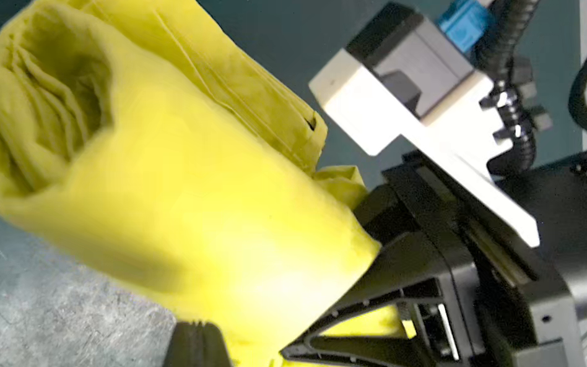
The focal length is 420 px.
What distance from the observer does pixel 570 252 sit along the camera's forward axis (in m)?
0.178

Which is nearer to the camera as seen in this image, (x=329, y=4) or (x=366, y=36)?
(x=366, y=36)

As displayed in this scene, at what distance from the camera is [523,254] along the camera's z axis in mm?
161

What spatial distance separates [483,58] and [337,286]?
82mm

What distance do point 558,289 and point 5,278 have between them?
0.226 m

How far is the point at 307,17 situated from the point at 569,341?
221 mm

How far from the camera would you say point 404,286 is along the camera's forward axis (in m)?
0.167

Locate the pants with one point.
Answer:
(155, 174)

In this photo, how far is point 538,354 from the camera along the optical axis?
6.28 inches

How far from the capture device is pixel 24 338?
203 mm

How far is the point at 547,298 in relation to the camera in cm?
15.3

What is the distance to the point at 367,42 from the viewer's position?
138 mm

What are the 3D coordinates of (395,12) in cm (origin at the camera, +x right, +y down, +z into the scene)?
(3.2, -5.2, 13.8)

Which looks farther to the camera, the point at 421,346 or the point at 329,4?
the point at 329,4

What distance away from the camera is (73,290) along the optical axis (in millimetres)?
217

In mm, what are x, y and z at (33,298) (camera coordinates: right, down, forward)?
(-135, 57, 203)

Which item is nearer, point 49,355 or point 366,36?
point 366,36

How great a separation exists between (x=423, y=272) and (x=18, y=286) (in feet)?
0.613
